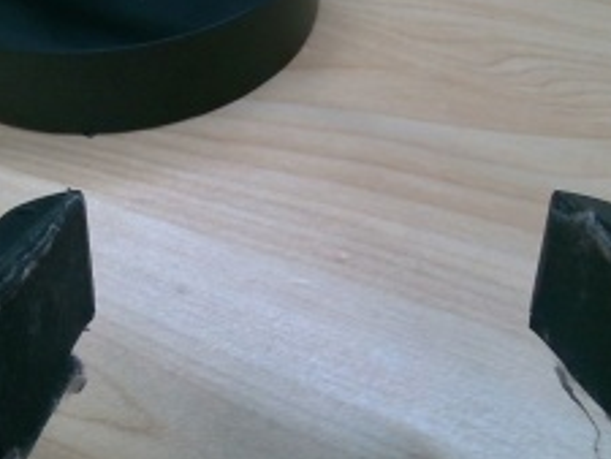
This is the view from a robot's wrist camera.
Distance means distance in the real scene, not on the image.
Input: For the log: distance between the spot at (609,104) and the spot at (199,327)?
Output: Straight line: 15.0 cm.
Input: How far away does the tray at (139,88) sit from the point where this was shot? Answer 'missing' if you can't see it.
Output: I'd estimate 16.1 cm.
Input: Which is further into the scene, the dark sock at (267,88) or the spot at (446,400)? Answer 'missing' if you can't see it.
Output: missing
